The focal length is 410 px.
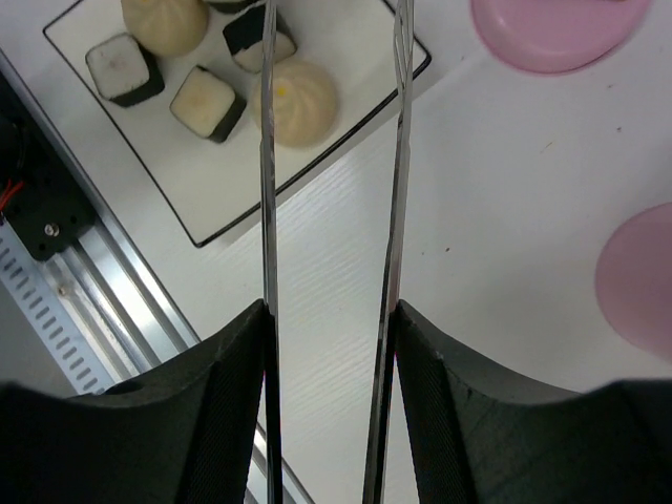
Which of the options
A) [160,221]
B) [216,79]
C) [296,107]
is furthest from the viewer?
[160,221]

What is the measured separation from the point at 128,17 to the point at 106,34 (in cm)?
4.3

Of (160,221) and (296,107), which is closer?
(296,107)

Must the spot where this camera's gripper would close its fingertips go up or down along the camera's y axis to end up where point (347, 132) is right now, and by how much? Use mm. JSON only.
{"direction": "up", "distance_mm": 106}

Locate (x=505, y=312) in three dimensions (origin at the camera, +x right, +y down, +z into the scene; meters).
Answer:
(0.124, 0.043, 0.296)

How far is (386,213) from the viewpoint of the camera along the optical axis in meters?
0.305

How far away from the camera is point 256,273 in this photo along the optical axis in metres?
0.328

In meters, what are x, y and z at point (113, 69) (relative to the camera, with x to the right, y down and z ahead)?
(-0.161, -0.134, 0.298)

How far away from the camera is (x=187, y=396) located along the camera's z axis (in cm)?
6.9

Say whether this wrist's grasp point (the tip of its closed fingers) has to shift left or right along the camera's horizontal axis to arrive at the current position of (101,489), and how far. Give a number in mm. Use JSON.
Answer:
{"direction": "left", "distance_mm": 26}

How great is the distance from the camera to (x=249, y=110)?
1.009 ft

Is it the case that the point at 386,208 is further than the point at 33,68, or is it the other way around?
the point at 33,68

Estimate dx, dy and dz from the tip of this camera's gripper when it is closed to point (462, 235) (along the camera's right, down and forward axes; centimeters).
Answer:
(9.5, -3.3, 14.8)

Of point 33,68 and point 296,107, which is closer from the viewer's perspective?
point 296,107

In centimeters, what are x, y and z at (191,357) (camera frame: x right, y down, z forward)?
(-3.3, 2.4, 9.3)

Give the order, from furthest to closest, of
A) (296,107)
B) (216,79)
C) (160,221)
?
(160,221) > (216,79) > (296,107)

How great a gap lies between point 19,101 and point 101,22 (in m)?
0.107

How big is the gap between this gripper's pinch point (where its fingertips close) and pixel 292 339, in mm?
188

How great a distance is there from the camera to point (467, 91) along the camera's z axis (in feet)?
0.943

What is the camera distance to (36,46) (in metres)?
0.345

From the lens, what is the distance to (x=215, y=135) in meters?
0.298

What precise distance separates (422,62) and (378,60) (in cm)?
3.4

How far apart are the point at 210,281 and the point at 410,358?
0.253 metres

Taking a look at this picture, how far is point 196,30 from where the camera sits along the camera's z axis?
29.6cm

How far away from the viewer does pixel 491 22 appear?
266mm

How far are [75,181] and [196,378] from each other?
33.8 cm
